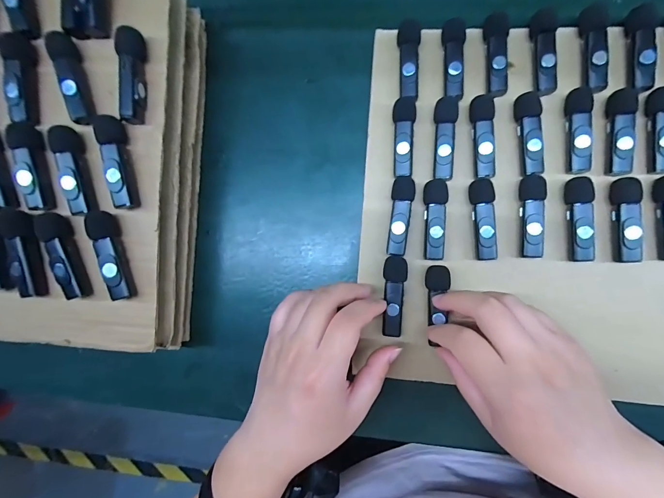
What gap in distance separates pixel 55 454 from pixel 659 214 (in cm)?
157.5

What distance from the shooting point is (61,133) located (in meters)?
0.236

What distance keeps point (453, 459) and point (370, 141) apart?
30.6 cm

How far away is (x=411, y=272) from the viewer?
0.923 ft

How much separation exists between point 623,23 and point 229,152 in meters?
0.342

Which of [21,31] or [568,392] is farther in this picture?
[21,31]

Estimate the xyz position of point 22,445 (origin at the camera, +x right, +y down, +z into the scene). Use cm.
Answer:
(-96.0, 60.9, 102.4)

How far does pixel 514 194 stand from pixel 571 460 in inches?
7.31

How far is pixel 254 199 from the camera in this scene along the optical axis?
0.297 m

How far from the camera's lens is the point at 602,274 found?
0.863 ft

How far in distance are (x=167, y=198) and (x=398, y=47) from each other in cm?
22.5

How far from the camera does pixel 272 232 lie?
297mm

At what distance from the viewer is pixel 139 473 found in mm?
1044

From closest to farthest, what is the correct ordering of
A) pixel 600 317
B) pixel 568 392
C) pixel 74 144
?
pixel 568 392 → pixel 74 144 → pixel 600 317

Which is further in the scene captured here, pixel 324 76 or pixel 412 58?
pixel 324 76

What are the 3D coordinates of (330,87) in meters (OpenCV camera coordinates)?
(-0.001, -0.145, 0.297)

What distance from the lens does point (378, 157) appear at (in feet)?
0.924

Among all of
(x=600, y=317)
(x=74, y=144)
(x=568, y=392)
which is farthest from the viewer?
(x=600, y=317)

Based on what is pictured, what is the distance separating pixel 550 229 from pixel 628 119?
0.097 meters

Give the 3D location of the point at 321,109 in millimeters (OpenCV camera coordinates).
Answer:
(-9, -126, 299)

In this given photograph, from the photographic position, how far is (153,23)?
243mm

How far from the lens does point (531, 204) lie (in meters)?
0.261
